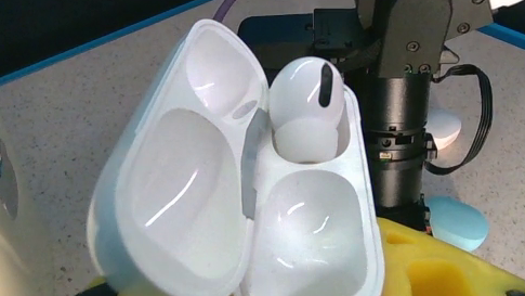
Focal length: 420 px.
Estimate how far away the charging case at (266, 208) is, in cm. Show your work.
Actual size: about 4.0 cm
Edges: (122, 135), (383, 267)
Size in the image = sqrt((383 - 122)^2 + (267 - 135)^2) = 292 px
Depth = focal length * actual size / size in the image = 420 * 4.0 / 292 = 5.8 cm
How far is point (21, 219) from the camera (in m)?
0.265
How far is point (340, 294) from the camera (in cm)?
5.5
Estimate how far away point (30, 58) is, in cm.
55.5
